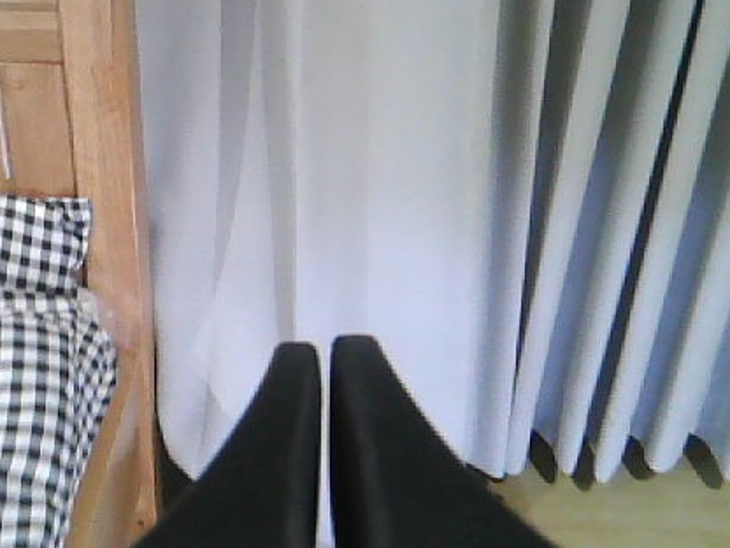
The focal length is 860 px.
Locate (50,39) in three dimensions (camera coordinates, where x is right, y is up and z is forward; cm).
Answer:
(-30.5, 22.6, 81.3)

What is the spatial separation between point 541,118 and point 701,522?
69.7 cm

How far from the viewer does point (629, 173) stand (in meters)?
1.15

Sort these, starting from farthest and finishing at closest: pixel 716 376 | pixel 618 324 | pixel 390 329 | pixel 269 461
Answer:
1. pixel 716 376
2. pixel 618 324
3. pixel 390 329
4. pixel 269 461

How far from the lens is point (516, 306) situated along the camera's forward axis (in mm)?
1227

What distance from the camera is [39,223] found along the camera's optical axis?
879 mm

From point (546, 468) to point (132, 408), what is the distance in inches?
29.75

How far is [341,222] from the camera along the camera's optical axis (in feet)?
3.31

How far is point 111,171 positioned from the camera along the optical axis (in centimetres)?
87.7

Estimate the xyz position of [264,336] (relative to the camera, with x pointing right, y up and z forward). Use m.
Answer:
(-0.121, -0.075, 1.057)

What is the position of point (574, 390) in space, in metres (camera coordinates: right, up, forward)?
(0.309, -0.170, 1.338)

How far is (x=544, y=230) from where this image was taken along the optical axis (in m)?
1.18

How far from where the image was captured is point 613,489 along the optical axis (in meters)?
1.44

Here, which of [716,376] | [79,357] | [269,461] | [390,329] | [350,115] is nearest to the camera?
[269,461]

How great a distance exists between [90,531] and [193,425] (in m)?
0.29

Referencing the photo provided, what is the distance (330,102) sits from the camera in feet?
3.09

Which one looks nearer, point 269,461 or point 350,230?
point 269,461

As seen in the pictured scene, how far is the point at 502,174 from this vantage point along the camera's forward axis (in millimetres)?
1122

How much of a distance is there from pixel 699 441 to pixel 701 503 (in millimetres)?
127

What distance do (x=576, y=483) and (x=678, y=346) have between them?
0.933 ft

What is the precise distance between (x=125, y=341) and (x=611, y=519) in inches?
32.00

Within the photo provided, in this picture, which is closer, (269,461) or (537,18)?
(269,461)

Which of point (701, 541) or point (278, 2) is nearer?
point (278, 2)
